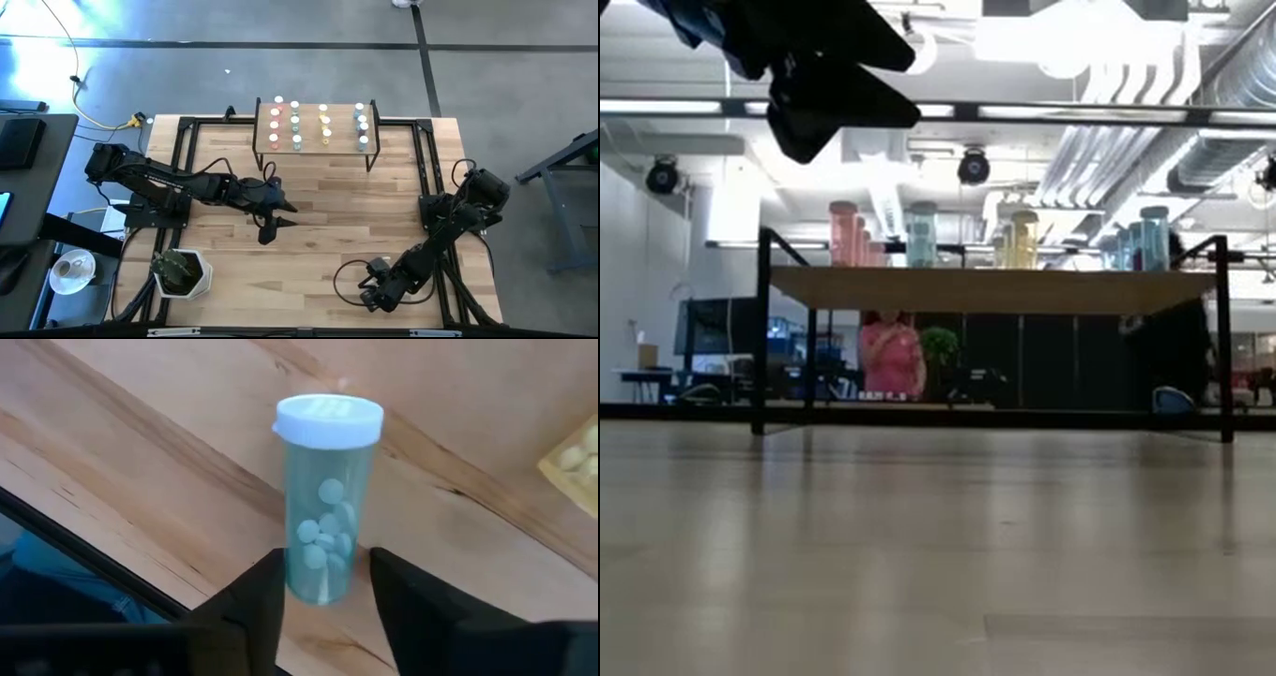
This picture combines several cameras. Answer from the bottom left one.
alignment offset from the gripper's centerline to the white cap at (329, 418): 0.004 meters to the left, then 0.050 meters up
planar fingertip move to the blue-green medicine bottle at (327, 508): 0.004 meters to the left, then 0.024 meters up
